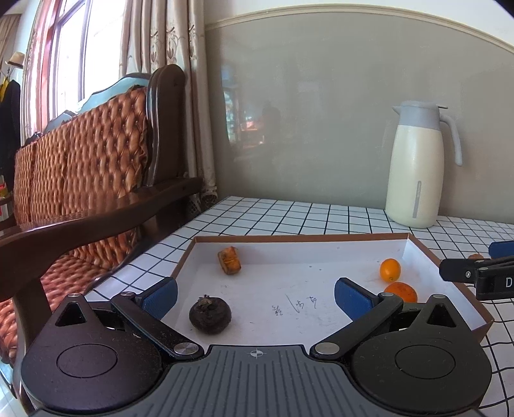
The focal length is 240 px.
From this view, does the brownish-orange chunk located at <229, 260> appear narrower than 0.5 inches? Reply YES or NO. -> NO
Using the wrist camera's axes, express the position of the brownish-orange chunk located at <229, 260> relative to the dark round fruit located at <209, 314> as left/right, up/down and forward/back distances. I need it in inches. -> right: 0 inches / up: 2 inches / forward: 4 inches
